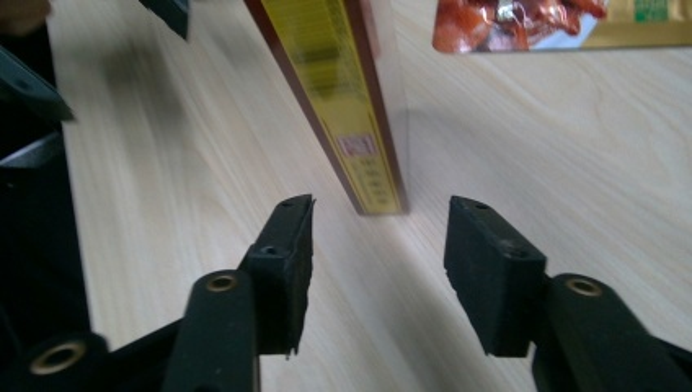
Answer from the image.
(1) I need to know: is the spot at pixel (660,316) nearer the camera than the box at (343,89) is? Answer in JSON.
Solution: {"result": false}
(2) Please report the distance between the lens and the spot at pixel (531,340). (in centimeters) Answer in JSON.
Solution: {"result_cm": 7.2}
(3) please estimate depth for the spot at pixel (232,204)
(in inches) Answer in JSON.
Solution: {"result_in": 6.9}
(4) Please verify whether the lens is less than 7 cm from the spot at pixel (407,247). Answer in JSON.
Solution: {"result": false}
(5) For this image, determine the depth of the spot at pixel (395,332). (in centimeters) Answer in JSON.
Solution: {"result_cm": 13.2}
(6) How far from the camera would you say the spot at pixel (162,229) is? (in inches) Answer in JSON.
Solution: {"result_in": 7.0}
